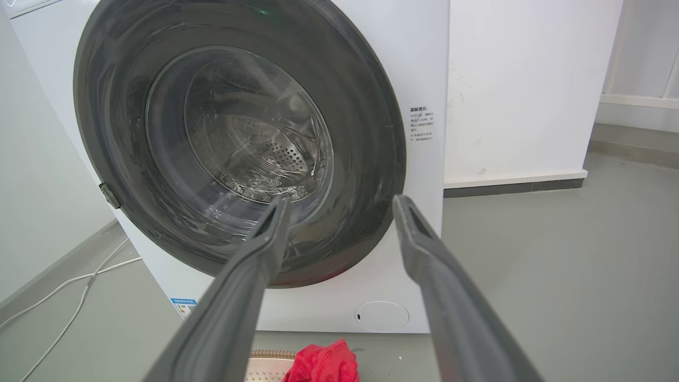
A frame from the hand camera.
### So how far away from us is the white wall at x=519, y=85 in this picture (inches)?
around 30.2in

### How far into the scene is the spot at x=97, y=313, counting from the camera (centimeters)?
around 83.1cm

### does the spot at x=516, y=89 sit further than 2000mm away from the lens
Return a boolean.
false

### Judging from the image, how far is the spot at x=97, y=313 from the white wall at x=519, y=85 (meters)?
around 1.511m

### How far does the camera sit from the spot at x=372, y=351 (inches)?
around 22.8in

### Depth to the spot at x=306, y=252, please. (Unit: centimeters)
around 45.5cm

